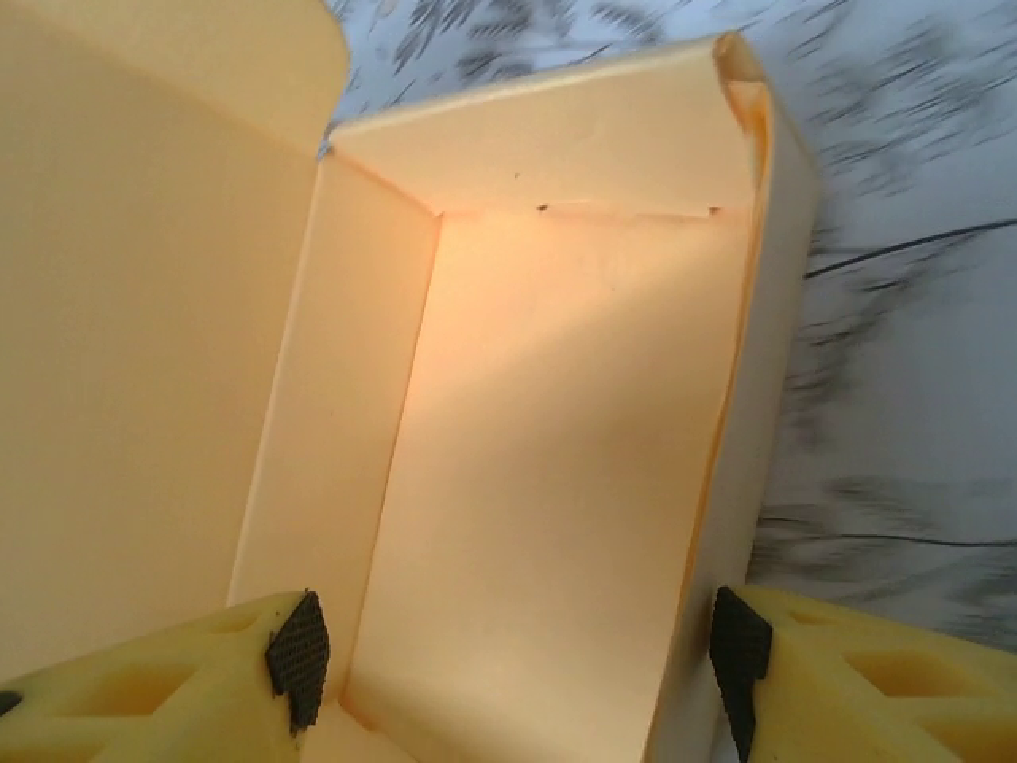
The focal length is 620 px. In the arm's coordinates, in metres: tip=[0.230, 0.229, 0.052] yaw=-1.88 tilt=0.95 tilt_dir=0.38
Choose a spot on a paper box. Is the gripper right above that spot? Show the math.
Paper box: pixel (556, 445)
Spot straight below the gripper: (650, 595)
Offset right in the picture ≈ -0.020 m
Offset up in the picture ≈ 0.031 m
Picture right, in the arm's axes = (cos(yaw), sin(yaw)) = (cos(-1.88), sin(-1.88)) = (-0.304, -0.953)
Picture up, in the arm's axes = (-sin(yaw), cos(yaw)) = (0.953, -0.304)
Move = offset right × picture right + offset up × picture up = -0.020 × (-0.304, -0.953) + 0.031 × (0.953, -0.304) = (0.036, 0.010) m
Target = tip + move = (0.230, 0.229) + (0.036, 0.010) = (0.266, 0.239) m
Length of the move = √(0.036² + 0.010²) = 0.037 m
Lined up (within 0.02 m)? 0.037 ≥ 0.02, so no
